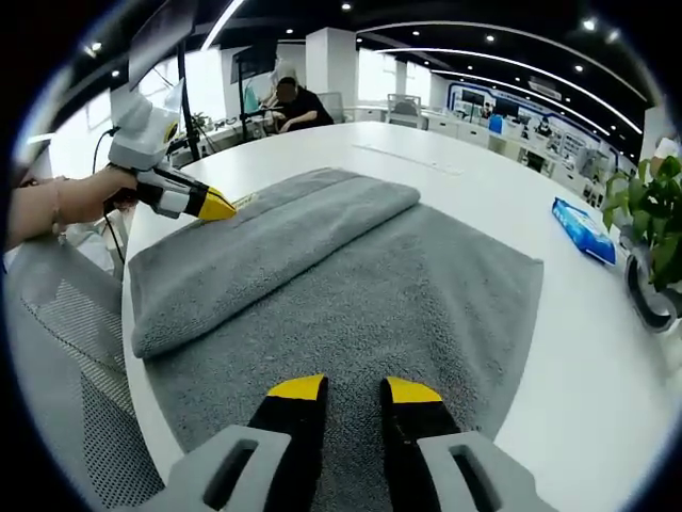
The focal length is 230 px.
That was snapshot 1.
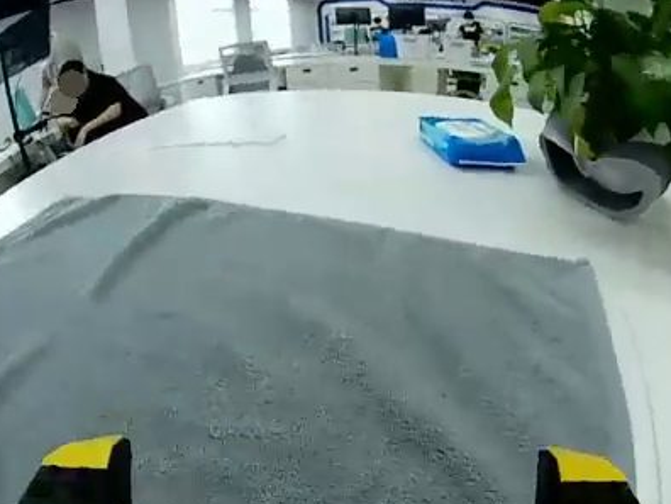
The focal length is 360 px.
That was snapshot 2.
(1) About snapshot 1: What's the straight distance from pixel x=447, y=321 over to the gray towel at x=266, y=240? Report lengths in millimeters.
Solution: Roughly 172 millimetres in a straight line.
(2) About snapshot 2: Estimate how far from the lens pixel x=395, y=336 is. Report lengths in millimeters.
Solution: Close to 199 millimetres.
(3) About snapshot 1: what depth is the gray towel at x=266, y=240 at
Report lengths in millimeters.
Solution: 203 millimetres or so.
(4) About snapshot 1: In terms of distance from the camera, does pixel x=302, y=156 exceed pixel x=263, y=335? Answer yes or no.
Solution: Yes
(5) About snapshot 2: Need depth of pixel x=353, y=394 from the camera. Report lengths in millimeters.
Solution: Estimated at 168 millimetres.
